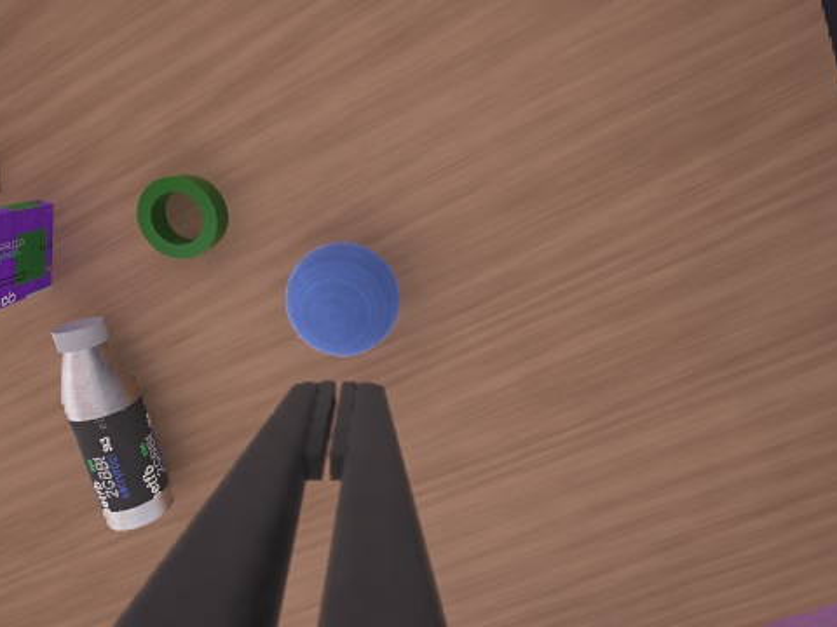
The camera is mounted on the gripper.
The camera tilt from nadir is 18°.
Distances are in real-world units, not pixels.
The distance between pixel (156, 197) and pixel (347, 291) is 13.5cm.
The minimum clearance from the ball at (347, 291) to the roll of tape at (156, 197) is 5.4cm.
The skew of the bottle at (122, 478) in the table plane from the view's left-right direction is 82°.
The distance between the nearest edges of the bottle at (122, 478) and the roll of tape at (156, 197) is 6.2cm.
